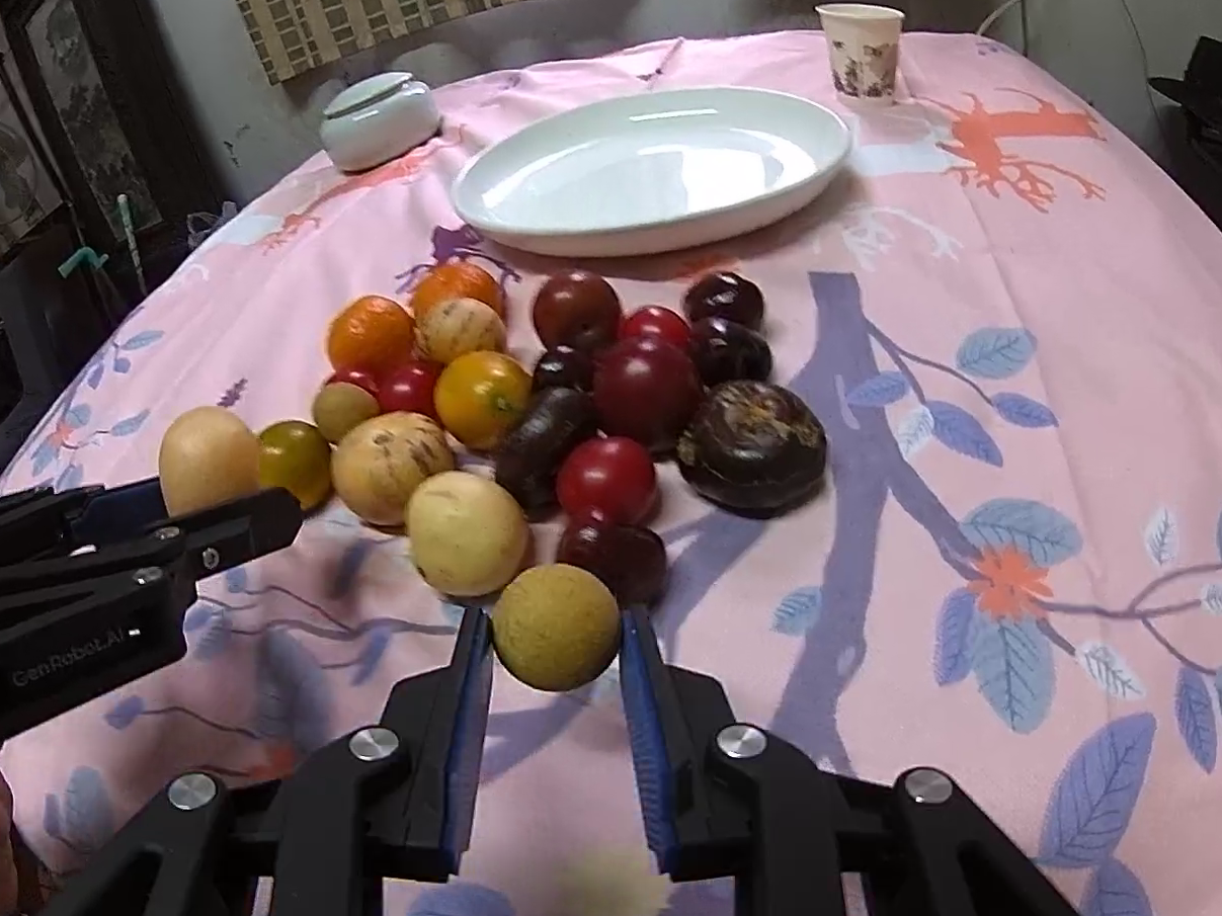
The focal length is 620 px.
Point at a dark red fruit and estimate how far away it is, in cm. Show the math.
Position in the image: (609, 476)
Edge pixels: (557, 480), (656, 480)
Apparent size = 656 − 557 = 99 px
Real size ≈ 3.1 cm
Distance = focal length × real size / apparent size = 620 × 3.1 / 99 = 19.4 cm
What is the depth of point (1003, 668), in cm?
13.0
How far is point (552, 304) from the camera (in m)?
0.253
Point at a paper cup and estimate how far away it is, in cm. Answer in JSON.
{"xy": [863, 36], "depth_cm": 35.2}
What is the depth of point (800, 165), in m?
0.332
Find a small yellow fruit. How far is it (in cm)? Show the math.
Position in the image: (554, 612)
Edge pixels: (511, 583), (601, 672)
Apparent size = √((601 − 511)² + (672 − 583)²) = 127 px
Real size ≈ 2.3 cm
Distance = focal length × real size / apparent size = 620 × 2.3 / 127 = 11.2 cm
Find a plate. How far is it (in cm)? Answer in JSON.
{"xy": [671, 169], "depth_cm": 37.7}
